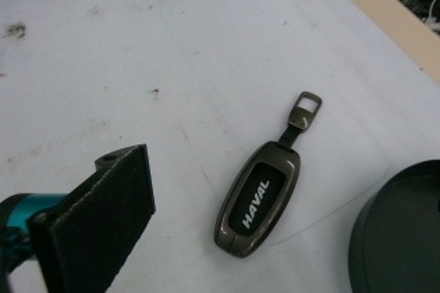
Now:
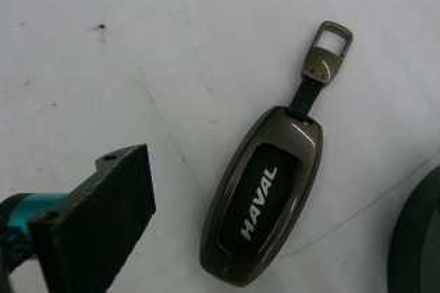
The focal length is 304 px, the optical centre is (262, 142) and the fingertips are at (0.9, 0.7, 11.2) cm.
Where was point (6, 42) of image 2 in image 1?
[94, 98]
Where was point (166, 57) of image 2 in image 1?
[197, 110]
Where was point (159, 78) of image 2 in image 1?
[191, 123]
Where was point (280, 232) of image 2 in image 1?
[269, 220]
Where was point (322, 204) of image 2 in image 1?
[300, 209]
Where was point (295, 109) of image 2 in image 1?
[282, 143]
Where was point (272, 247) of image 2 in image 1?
[263, 230]
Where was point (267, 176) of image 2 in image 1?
[262, 186]
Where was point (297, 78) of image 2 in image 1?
[284, 125]
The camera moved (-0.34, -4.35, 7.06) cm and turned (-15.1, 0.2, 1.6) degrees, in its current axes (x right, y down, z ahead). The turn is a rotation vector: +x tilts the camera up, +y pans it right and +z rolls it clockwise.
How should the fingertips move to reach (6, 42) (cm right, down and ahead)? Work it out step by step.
Match in image 1: (94, 98)
Lens distortion: small
Without the rotation = (94, 98) rotated by (15.1, -0.2, -1.6) degrees = (77, 16)
Disparity in x = 77 - 6 = 71 px
Pixels from centre = 77 - 262 = -185 px
Depth = (focal length · move right - pixels from centre · move ahead) / disparity = (304 · (-0.34) - (-185) · 7.06) / 71 = (-103.36 - (-1306.1)) / 71 = 1202.74 / 71 = 16.9 cm
Right of the camera ≈ -14.4 cm
Down from the camera ≈ -5.7 cm
Offset = (right, down, depth) - fingertips = (-14.4, -5.7, 16.9) - (0.9, 0.7, 11.2) = (-15.3, -6.4, 5.7) cm
Would closing now pinch that exact spot? no
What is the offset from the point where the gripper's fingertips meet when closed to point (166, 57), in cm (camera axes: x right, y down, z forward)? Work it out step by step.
Match in image 1: (197, 110)
Lens distortion: small
Without the rotation = (197, 110) rotated by (15.1, -0.2, -1.6) degrees = (190, 27)
Disparity in y = 27 - 57 = -30 px
Pixels from centre = 27 - 142 = -115 px
Depth = (focal length · move down - pixels from centre · move ahead) / disparity = (304 · (-4.35) - (-115) · 7.06) / (-30) = (-1322.4 - (-811.9)) / (-30) = -510.5 / (-30) = 17.0 cm
Right of the camera = (x - centre x) · depth / focal length = (166 - 262) · 17.0 / 304 = -5.4 cm
Down from the camera = (y - centre y) · depth / focal length = (57 - 142) · 17.0 / 304 = -4.8 cm
Offset = (right, down, depth) - fingertips = (-5.4, -4.8, 17.0) - (0.9, 0.7, 11.2) = (-6.3, -5.5, 5.8) cm
Would closing now pinch that exact spot? no
